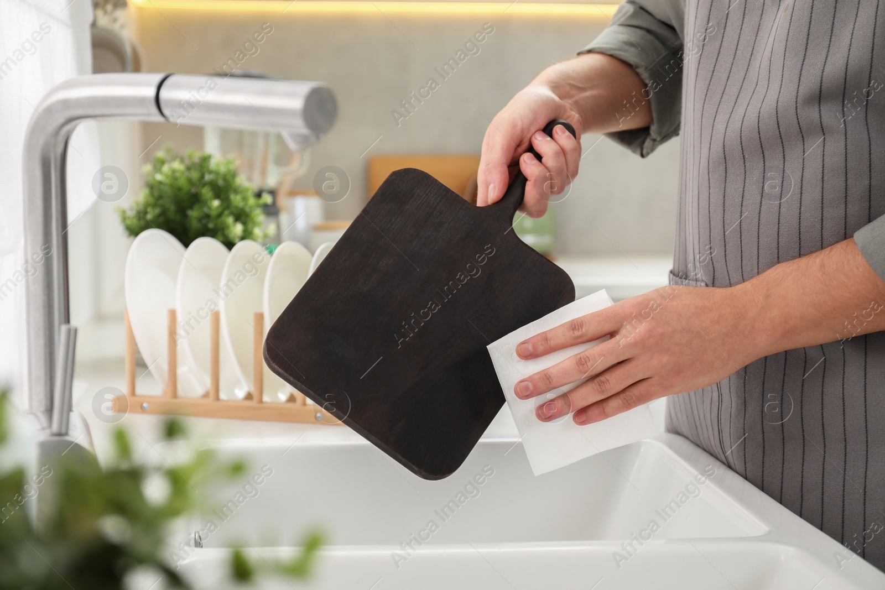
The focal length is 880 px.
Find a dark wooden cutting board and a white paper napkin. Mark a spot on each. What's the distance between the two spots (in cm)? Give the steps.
Dark wooden cutting board: at (415, 318), depth ≈ 72.7 cm
White paper napkin: at (564, 429), depth ≈ 71.7 cm
Gap across the image ≈ 15.2 cm
Depth gap = 72.7 − 71.7 = 1.0 cm
Straight-line distance = √(gap across the image² + depth gap²) = √(15.2² + 1.0²) = 15.2 cm
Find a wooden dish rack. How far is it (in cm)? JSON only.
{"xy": [211, 396], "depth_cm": 108.4}
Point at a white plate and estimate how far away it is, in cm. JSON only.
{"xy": [156, 303], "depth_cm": 114.8}
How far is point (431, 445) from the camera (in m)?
0.720
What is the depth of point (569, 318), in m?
0.720
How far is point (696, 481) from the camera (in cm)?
80.0
